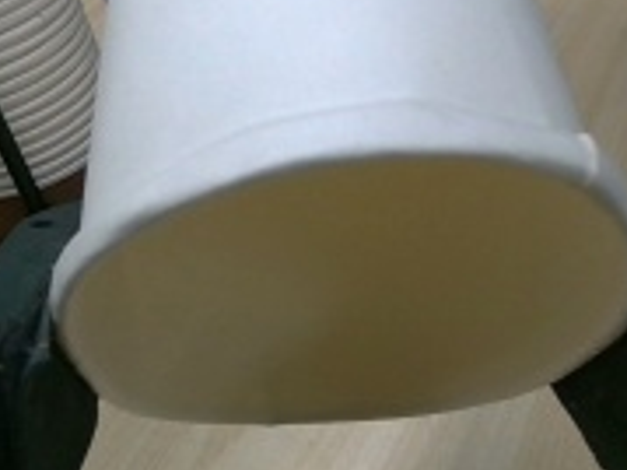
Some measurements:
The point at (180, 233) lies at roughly 6 centimetres from the camera.
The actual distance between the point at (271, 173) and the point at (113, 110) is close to 2 centimetres.
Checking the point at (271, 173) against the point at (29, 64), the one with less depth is the point at (271, 173).
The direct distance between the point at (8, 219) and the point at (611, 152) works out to 21 centimetres.
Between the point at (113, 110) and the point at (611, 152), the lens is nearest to the point at (113, 110).
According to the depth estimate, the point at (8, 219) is 26 centimetres from the camera.
